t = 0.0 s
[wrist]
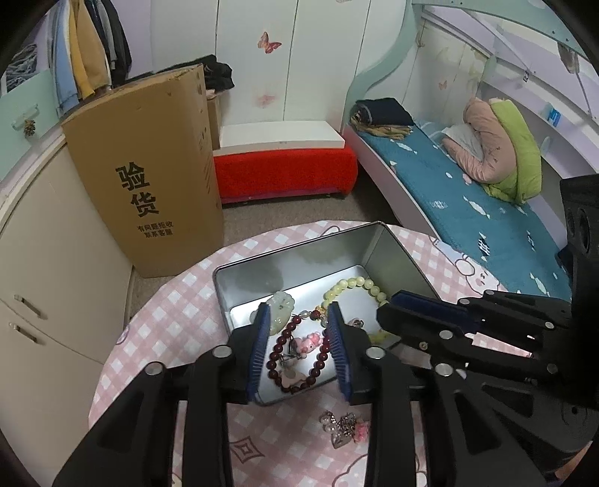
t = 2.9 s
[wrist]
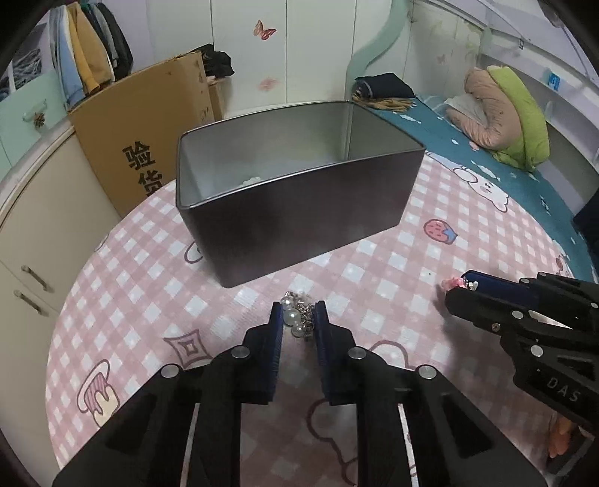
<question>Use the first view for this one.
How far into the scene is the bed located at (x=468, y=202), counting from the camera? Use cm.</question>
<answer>about 86.8 centimeters</answer>
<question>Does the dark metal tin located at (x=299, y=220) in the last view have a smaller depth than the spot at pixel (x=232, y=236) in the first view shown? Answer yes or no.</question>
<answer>yes</answer>
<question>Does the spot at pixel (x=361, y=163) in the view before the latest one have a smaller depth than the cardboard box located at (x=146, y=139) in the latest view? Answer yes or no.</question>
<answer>no</answer>
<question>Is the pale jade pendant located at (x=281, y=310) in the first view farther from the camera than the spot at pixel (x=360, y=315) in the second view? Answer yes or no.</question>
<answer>yes</answer>
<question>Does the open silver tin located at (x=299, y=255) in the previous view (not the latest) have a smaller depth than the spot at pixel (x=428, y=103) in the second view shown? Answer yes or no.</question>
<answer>yes</answer>
